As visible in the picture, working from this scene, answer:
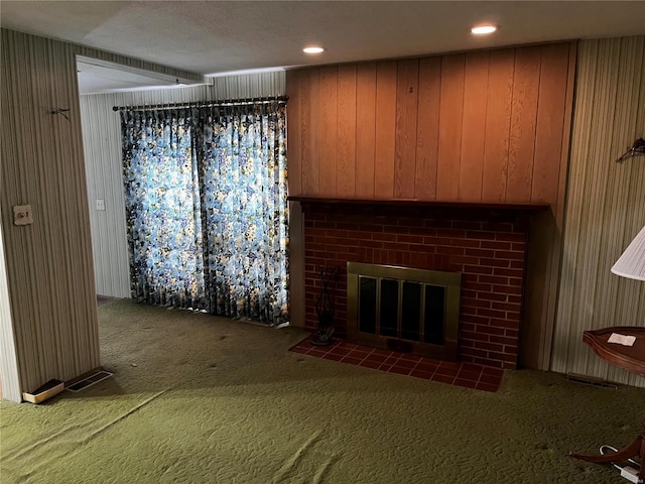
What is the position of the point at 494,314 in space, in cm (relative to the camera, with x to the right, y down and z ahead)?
(123, 52, 338)

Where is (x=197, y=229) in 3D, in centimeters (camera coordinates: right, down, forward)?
(-119, -12, 449)

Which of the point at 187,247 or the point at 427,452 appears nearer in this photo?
the point at 427,452

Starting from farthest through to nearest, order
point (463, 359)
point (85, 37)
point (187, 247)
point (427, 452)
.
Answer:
point (187, 247) > point (463, 359) > point (85, 37) > point (427, 452)

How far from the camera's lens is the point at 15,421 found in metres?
2.70

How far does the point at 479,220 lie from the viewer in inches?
132

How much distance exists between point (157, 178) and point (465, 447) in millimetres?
3591

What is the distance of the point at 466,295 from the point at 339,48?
196cm

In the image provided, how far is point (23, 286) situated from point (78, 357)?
656 mm

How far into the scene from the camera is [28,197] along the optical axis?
2.82 metres

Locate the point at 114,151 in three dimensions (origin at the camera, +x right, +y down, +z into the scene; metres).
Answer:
(-2.13, -0.92, 4.83)

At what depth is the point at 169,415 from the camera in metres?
2.77

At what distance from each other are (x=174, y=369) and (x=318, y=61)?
8.24ft

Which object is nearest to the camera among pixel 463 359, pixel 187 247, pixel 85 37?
pixel 85 37

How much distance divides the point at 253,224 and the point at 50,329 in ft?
5.85

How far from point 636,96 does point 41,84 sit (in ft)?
11.9

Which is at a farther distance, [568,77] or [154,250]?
[154,250]

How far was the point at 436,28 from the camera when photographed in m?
2.69

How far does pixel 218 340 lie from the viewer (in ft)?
12.9

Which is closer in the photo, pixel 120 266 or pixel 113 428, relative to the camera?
pixel 113 428

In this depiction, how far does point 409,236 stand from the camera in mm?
3605

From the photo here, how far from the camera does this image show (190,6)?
229cm

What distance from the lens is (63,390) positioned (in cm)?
305
